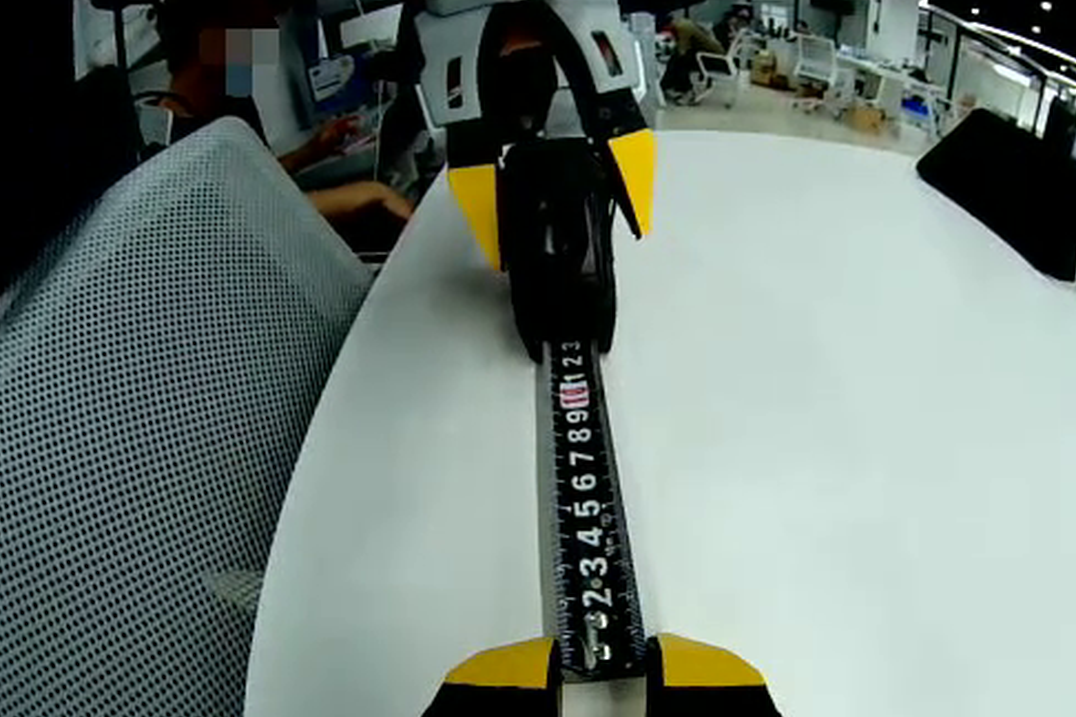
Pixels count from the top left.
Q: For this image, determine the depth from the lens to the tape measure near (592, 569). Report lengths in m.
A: 0.131 meters
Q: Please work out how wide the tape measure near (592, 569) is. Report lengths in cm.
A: 2.2 centimeters
